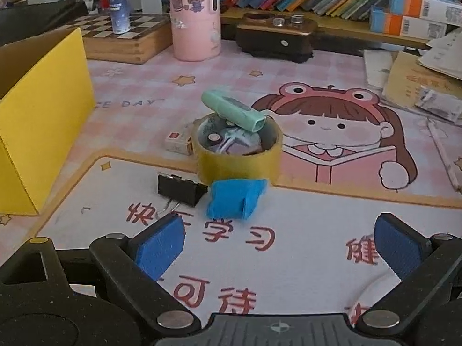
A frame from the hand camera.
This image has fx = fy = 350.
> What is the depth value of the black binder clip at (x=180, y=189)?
30.4 centimetres, roughly.
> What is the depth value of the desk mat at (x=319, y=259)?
26.2 centimetres, roughly.
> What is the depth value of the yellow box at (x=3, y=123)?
22.5 centimetres, roughly.
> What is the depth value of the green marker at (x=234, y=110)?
33.2 centimetres, roughly.
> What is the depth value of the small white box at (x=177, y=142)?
35.8 centimetres, roughly.
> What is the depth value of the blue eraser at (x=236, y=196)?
28.7 centimetres, roughly.
